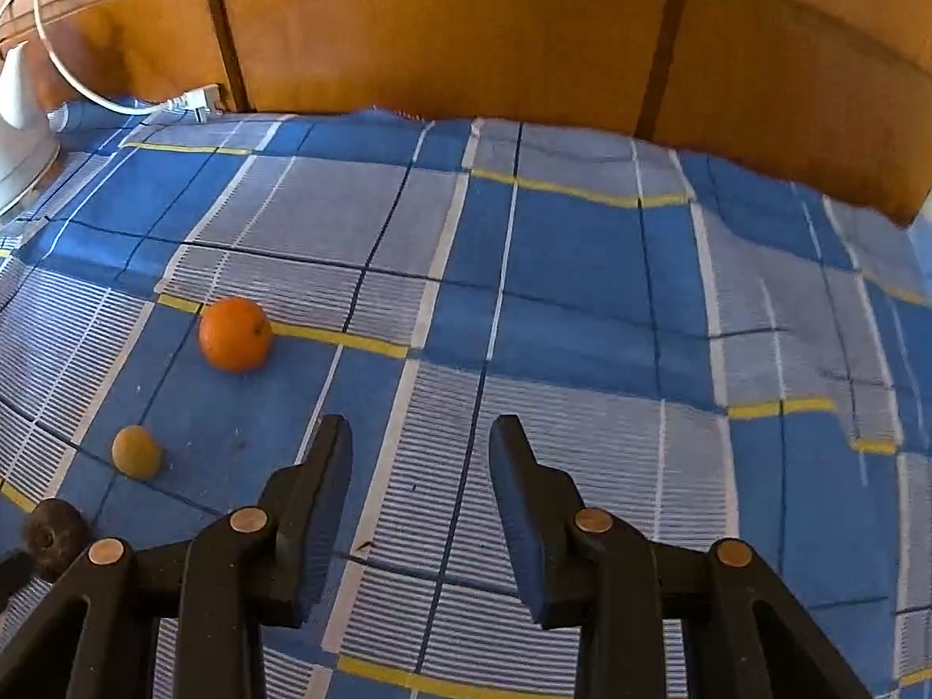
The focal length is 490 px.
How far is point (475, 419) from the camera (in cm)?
22.7
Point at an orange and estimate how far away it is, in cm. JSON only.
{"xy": [234, 333], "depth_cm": 22.8}
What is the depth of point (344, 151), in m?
0.36
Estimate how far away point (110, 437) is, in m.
0.22
